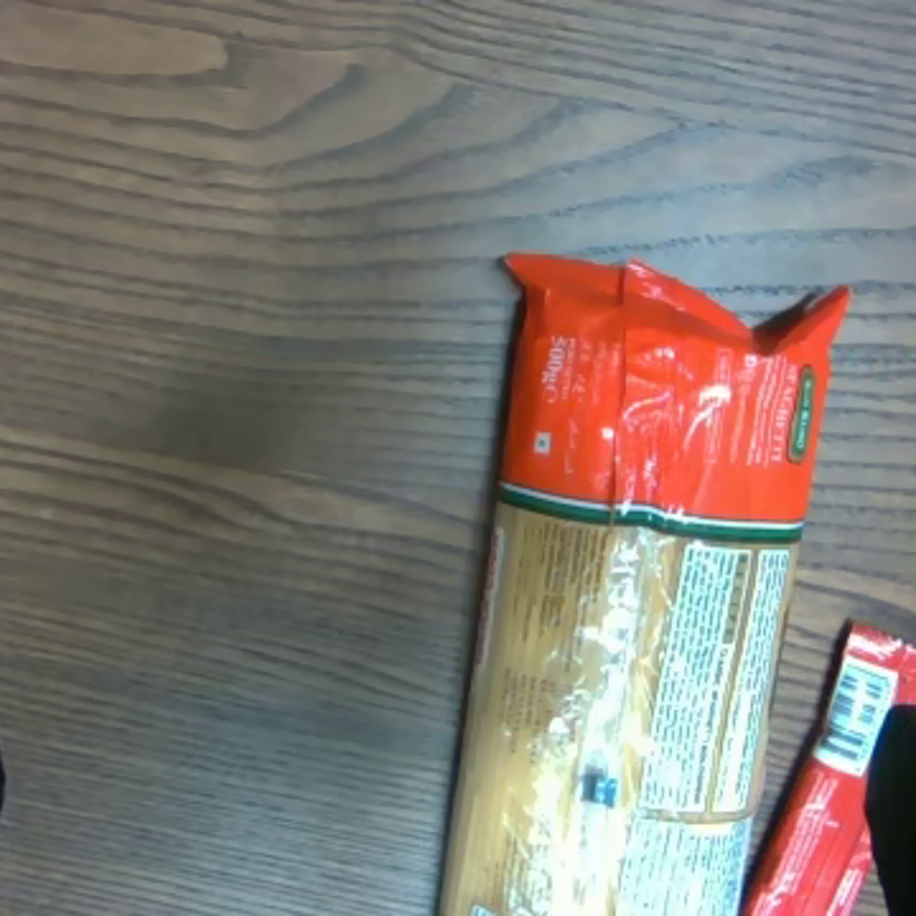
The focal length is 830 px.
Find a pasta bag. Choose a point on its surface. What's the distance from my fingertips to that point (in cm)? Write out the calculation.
Where the fingertips would meet: at (416, 752), depth ≈ 9.5 cm
Pasta bag: at (650, 634), depth ≈ 21.4 cm
Ahead = object depth - fingertip depth = 21.4 - 9.5 = 11.9 cm
Right of the fingertips ≈ 5.9 cm
Down from the fingertips ≈ 1.2 cm
Distance = √(ahead² + right² + down²) = √(11.9² + 5.9² + 1.2²) = 13.3 cm
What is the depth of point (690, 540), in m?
0.209
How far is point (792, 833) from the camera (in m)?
0.248
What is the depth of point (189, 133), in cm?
23.7
